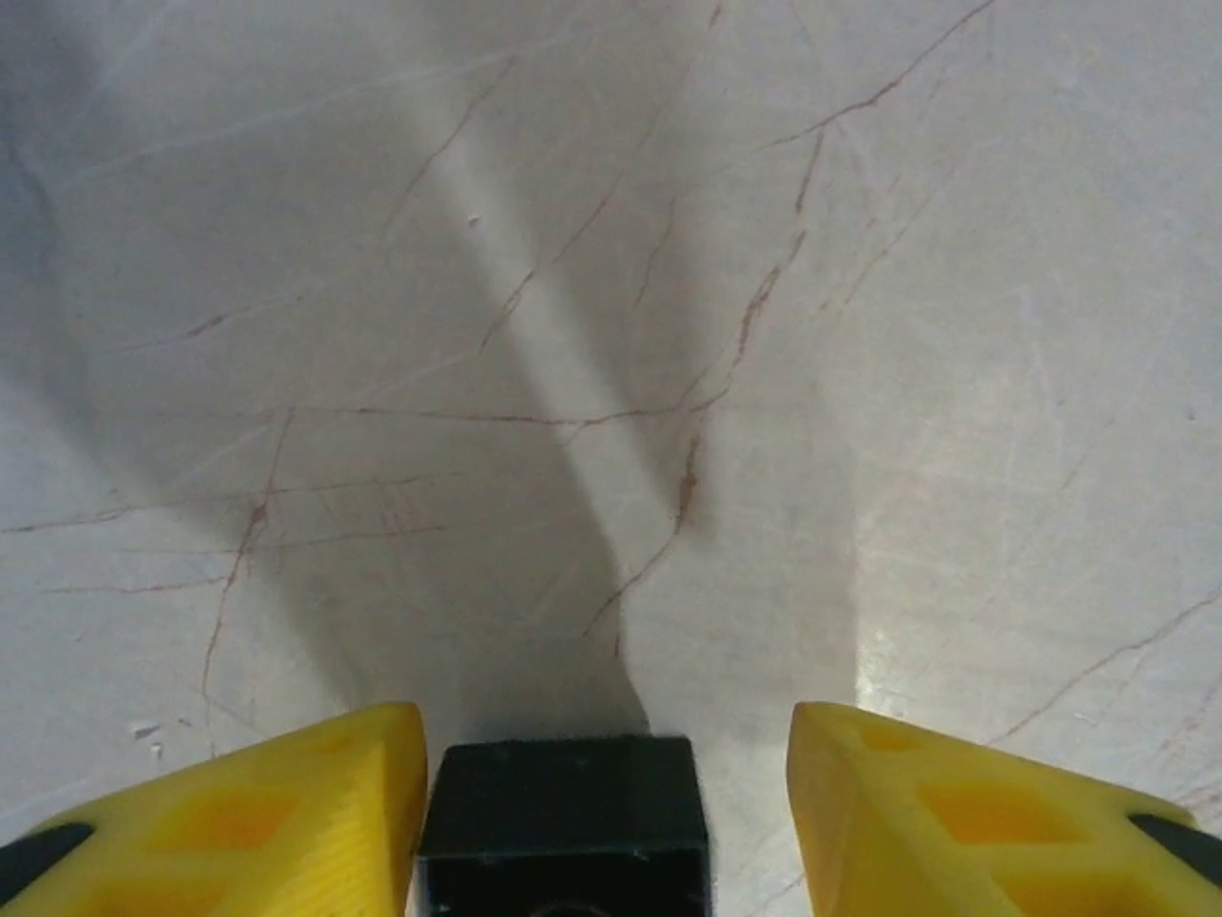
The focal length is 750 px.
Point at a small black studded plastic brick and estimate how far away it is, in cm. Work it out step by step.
Location: (564, 824)
Edge pixels: (426, 826), (705, 826)
Size in the image = 705 - 426 = 279 px
Actual size ~ 3.0 cm
Distance from the camera = focal length * actual size / size in the image = 750 * 3.0 / 279 = 8.1 cm
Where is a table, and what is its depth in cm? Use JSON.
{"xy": [764, 287], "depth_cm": 9.0}
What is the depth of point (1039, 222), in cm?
9.0
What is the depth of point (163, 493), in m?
0.092
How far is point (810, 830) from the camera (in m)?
0.085
